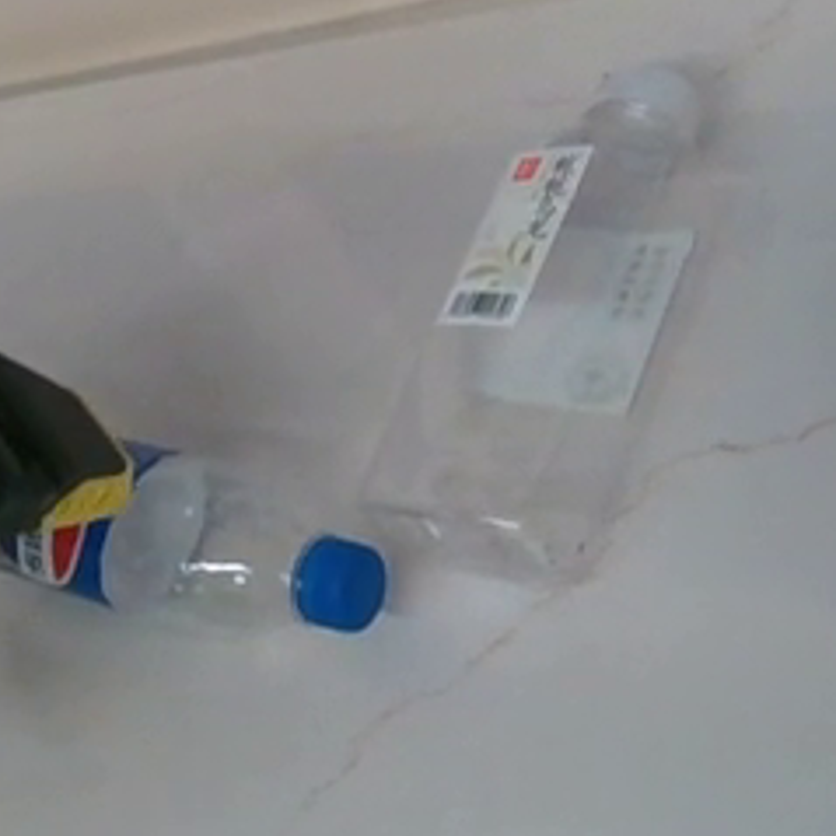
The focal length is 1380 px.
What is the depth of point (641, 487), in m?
0.453
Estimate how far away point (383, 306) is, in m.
0.562
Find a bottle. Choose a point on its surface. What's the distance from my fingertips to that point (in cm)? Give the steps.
Where the fingertips would meet: at (236, 824), depth ≈ 9.4 cm
Bottle: at (204, 543), depth ≈ 48.4 cm
Forward = object depth - fingertip depth = 48.4 - 9.4 = 39.0 cm
Right of the fingertips ≈ -0.6 cm
Down from the fingertips ≈ 4.1 cm
Total distance = √(forward² + right² + down²) = √(39.0² + (-0.6)² + 4.1²) = 39.2 cm
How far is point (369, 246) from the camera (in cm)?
58.6
